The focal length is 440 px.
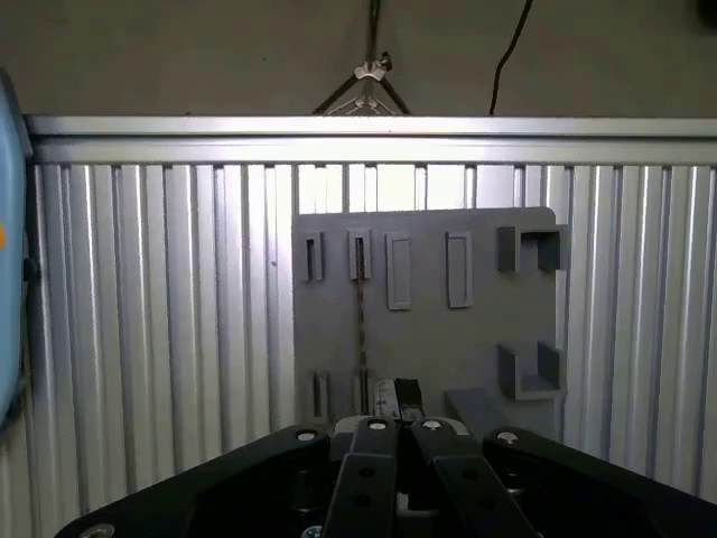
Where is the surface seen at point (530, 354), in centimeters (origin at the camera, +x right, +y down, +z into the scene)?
(13.7, 6.5, 35.3)

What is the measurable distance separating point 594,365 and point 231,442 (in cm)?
30.4

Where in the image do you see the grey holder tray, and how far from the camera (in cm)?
[471,336], 35.1 cm

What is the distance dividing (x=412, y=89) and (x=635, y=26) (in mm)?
571

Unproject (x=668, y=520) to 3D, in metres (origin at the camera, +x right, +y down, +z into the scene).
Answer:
(0.053, 0.042, 0.075)

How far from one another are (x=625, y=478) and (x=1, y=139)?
386mm

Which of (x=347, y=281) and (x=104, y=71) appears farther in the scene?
(x=104, y=71)

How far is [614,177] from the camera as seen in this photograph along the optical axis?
35.5 centimetres

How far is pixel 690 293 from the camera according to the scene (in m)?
0.358

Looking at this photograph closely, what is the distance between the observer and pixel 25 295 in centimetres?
33.1

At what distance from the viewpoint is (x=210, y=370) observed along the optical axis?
0.356 metres

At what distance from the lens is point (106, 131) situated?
33.7cm

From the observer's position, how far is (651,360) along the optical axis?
362 millimetres

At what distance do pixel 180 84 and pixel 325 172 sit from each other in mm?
907

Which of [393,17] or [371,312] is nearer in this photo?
[371,312]

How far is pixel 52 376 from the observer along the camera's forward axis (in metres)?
0.354

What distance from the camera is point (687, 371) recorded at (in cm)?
36.2
